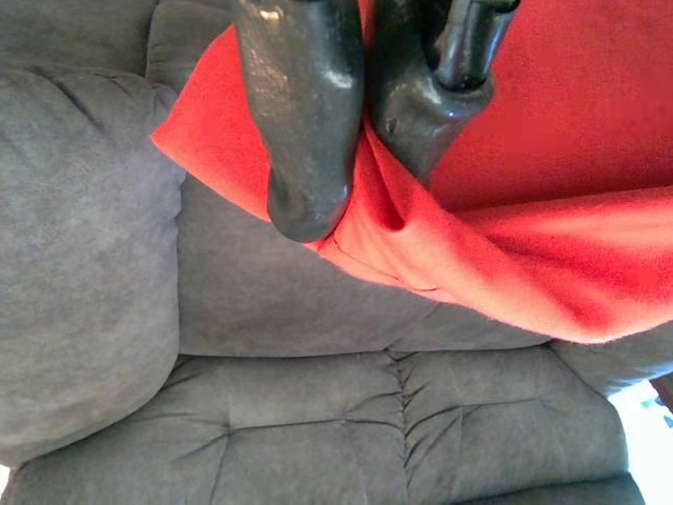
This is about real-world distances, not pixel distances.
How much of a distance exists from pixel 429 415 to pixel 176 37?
33.32 inches

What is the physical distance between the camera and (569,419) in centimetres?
100.6

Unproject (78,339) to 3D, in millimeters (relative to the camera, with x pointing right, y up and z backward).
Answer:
(-281, -95, -444)

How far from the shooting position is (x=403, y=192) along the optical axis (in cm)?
6.3

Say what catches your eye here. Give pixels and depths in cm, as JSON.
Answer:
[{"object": "fabric", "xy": [505, 242], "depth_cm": 8.5}]

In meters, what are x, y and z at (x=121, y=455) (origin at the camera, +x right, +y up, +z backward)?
(-0.346, -0.323, -0.654)

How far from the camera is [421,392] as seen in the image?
926 mm

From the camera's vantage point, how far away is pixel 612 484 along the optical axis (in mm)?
1011

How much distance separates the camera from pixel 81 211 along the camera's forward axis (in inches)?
12.80

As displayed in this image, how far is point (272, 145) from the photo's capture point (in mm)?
62

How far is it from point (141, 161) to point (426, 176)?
332mm

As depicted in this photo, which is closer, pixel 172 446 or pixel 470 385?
pixel 172 446

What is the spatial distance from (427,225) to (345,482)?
85.7cm

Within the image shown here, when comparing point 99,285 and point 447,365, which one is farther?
point 447,365

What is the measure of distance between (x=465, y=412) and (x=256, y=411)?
478 mm

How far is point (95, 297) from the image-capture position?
40.5 centimetres

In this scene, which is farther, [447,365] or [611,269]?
[447,365]

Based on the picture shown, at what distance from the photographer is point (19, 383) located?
46.1cm
